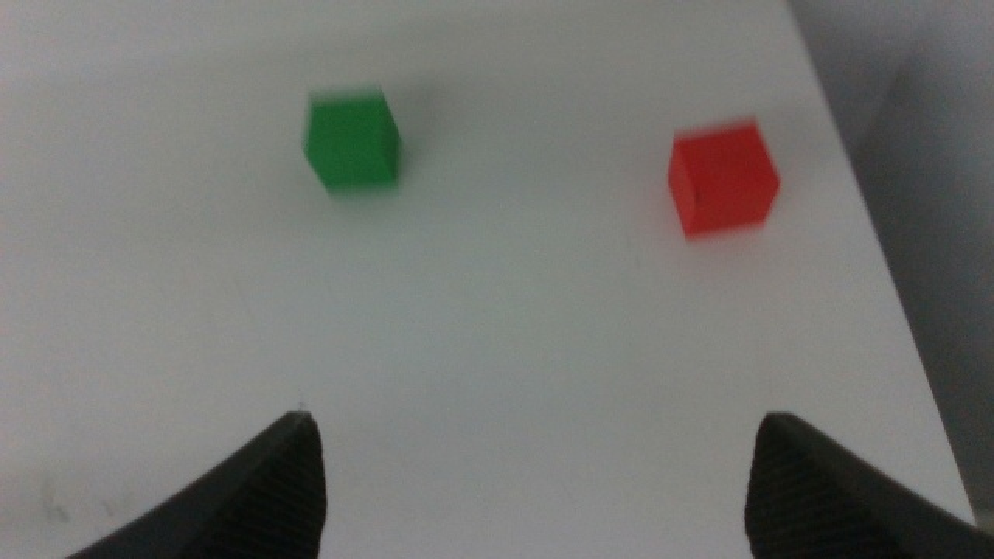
finger-to-red cube near (722, 177) gap (centimeters): 35.1
fingertips → the green cube near (353, 140) (centimeters): 40.0
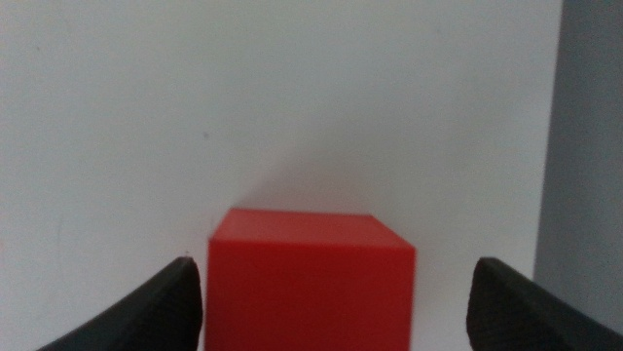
finger-to-red cube gap (centimeters): 1.1
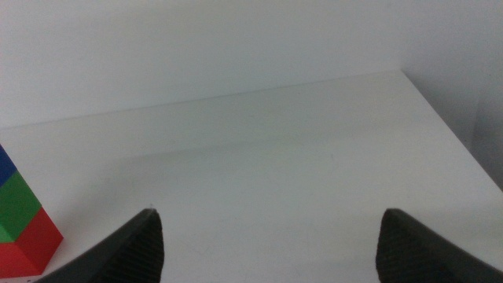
finger-to-red cube near (32, 244) gap (centimeters): 33.5
